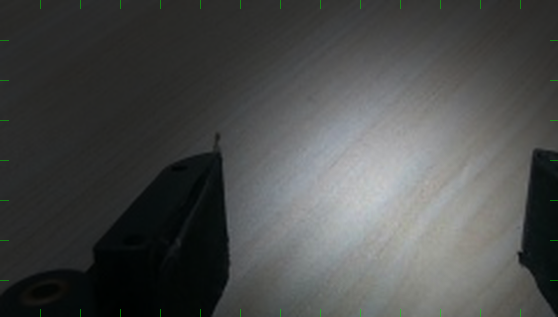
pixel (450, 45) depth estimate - 162 millimetres
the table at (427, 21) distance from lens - 167 millimetres
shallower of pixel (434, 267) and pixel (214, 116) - pixel (434, 267)
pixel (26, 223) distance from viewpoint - 139 millimetres
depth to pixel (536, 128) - 147 millimetres
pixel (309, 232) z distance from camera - 135 millimetres
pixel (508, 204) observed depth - 137 millimetres
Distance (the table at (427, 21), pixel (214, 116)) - 79 millimetres
